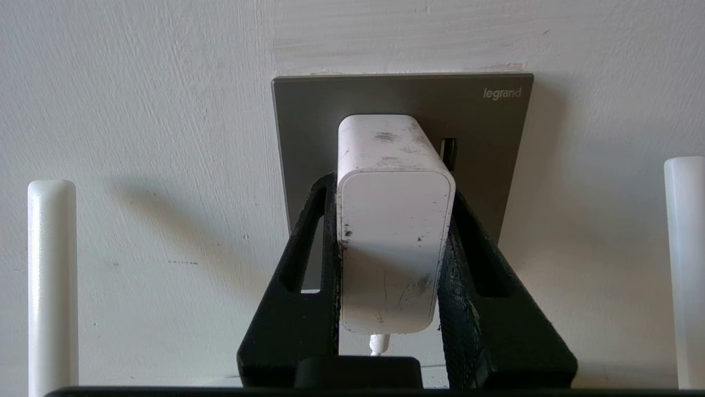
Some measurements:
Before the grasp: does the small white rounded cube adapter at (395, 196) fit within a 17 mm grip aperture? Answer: no
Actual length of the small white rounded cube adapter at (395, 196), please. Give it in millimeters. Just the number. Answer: 72
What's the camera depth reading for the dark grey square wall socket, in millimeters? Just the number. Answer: 121
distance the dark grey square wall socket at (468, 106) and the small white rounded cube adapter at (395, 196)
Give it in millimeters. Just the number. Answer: 51
